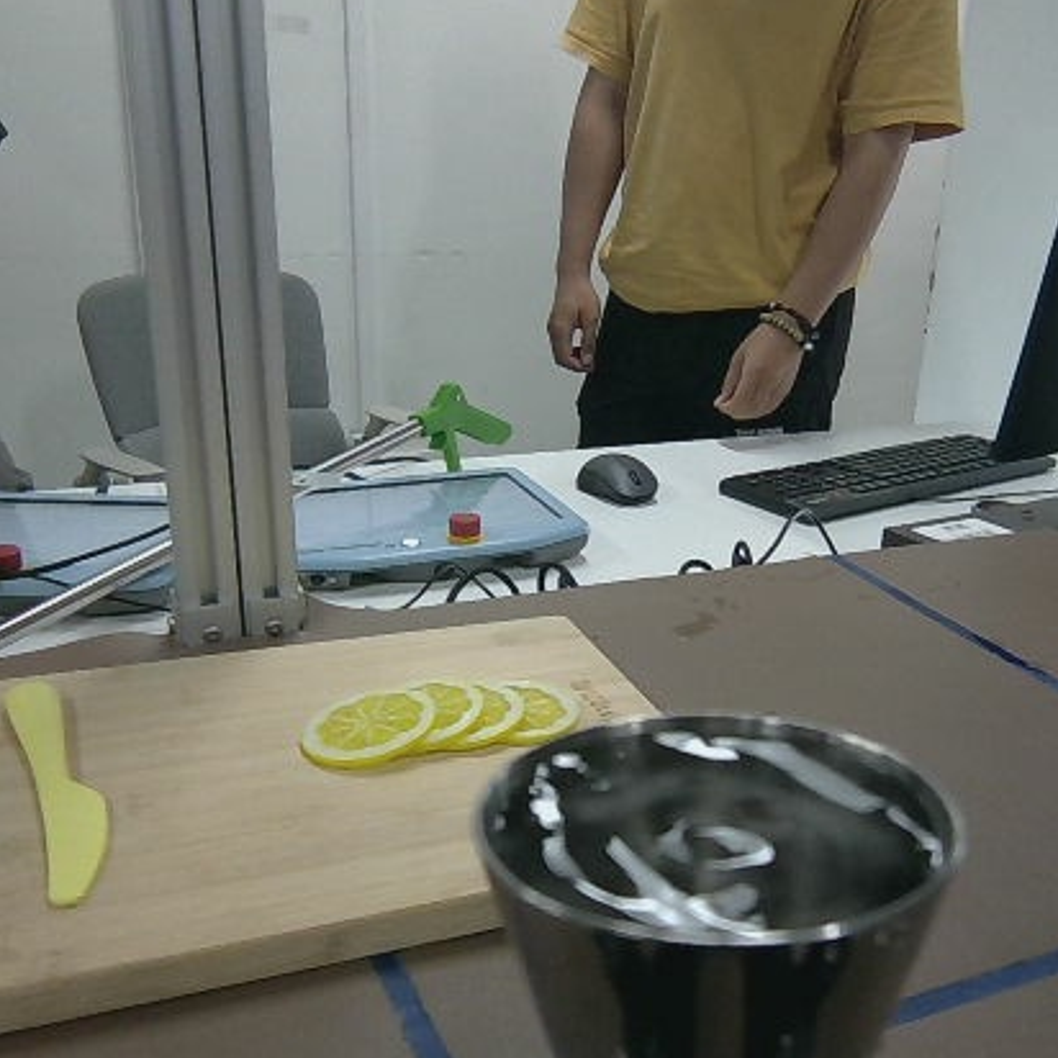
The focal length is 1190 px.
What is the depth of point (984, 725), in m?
0.602
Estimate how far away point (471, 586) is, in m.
1.024
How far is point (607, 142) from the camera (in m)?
1.515
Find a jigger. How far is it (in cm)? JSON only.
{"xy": [717, 882], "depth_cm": 15.5}
